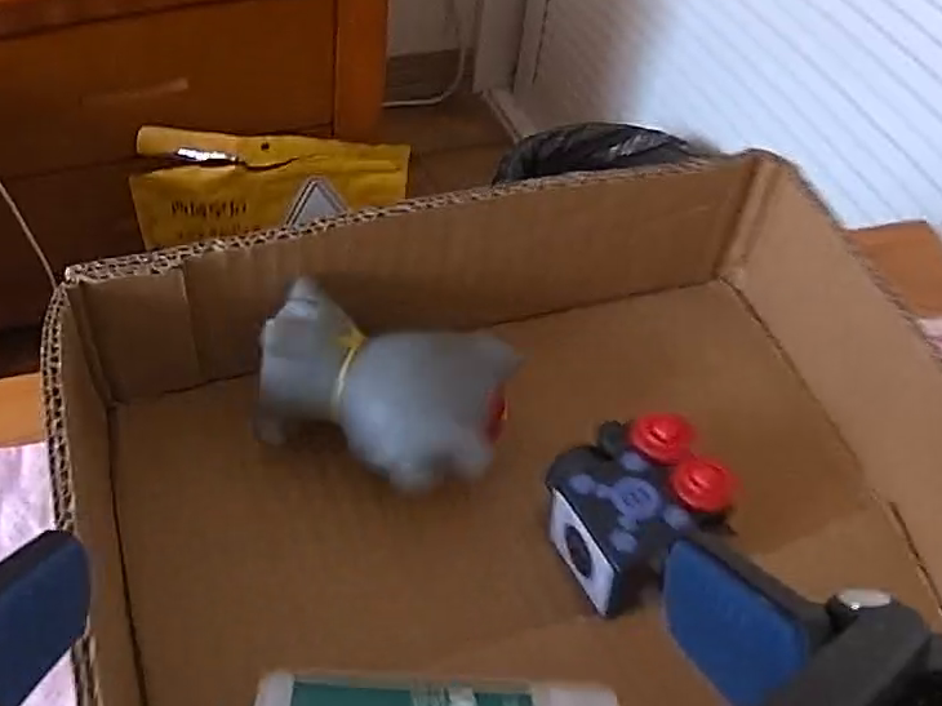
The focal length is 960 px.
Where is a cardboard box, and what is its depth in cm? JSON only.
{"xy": [709, 291], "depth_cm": 36.0}
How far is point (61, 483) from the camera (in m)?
0.224
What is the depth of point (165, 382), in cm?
31.2
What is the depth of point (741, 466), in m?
0.303
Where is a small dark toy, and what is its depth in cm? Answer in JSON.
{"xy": [630, 494], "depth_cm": 25.9}
